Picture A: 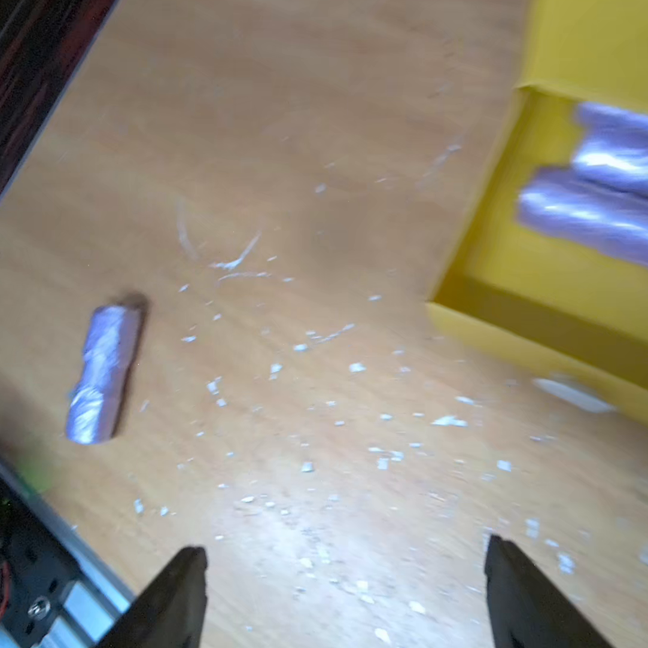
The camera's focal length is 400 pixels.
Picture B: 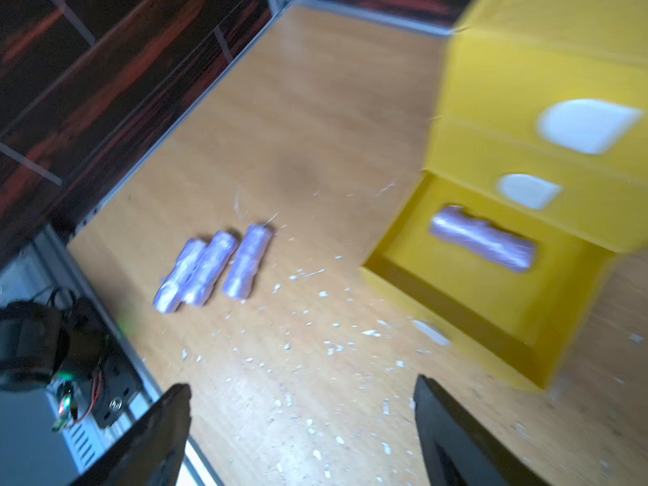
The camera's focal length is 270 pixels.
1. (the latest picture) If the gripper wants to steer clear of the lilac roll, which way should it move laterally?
Left.
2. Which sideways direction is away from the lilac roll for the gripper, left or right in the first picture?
Left.
